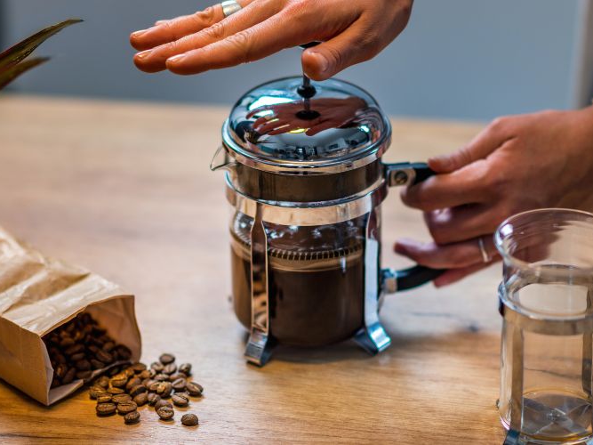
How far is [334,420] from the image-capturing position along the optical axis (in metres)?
0.86

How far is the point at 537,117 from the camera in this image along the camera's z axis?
1.02 metres

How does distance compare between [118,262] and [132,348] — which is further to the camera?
[118,262]

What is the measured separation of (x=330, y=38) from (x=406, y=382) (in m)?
0.34

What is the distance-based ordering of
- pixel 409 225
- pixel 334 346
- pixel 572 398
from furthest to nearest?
pixel 409 225 → pixel 334 346 → pixel 572 398

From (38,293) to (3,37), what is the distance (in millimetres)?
1794

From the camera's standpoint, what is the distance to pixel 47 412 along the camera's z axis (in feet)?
2.85

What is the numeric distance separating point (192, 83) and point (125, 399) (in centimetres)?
186

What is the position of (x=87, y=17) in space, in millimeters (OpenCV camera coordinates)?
(-576, -565, 2536)

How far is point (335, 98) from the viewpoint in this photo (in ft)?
2.90

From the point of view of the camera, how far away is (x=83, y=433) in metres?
0.84

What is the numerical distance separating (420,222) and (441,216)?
8.0 inches

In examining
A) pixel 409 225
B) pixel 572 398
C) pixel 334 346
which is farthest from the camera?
pixel 409 225

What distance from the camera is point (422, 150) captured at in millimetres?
1404

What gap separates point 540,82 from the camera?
257 centimetres

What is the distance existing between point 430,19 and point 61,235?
1608 millimetres

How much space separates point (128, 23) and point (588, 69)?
147cm

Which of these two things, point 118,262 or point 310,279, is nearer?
point 310,279

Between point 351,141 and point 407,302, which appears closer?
point 351,141

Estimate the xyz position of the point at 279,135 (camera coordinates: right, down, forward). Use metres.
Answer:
(-0.02, -0.08, 0.83)

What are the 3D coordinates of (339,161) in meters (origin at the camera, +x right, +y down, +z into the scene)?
(0.04, -0.05, 0.83)

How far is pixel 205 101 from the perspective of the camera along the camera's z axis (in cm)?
268

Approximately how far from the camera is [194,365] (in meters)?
0.95
